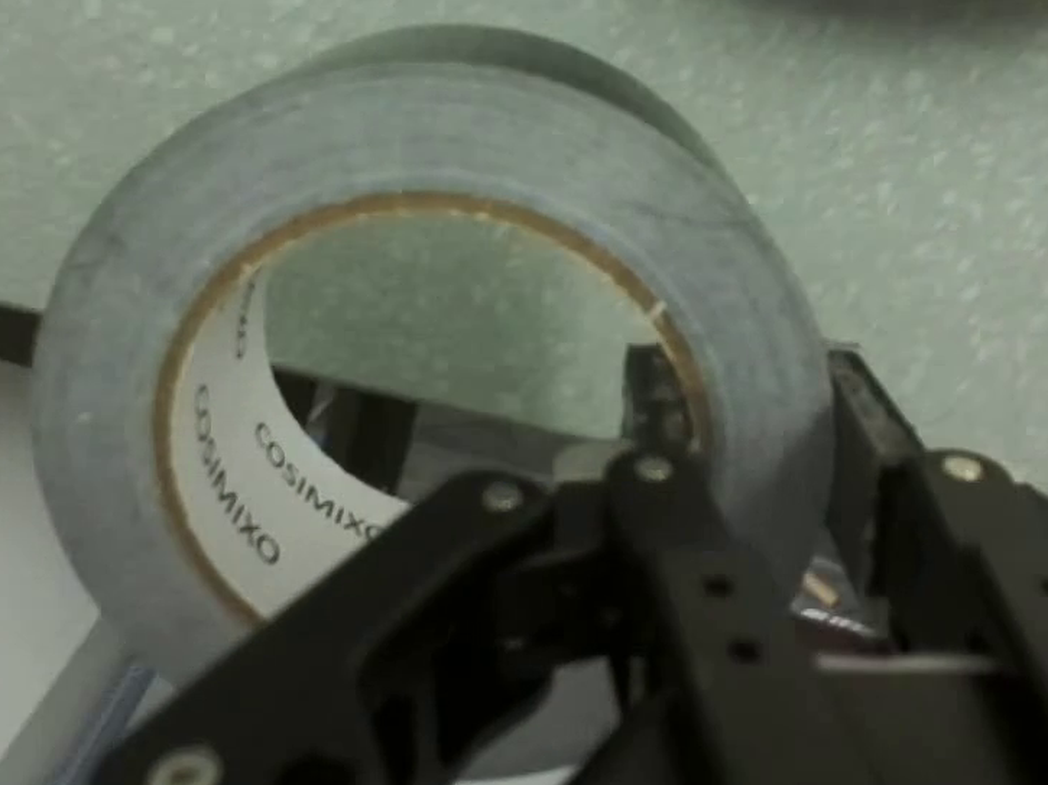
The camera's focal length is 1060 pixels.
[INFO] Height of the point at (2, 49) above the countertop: 0.0cm.
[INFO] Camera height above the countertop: 26.2cm.
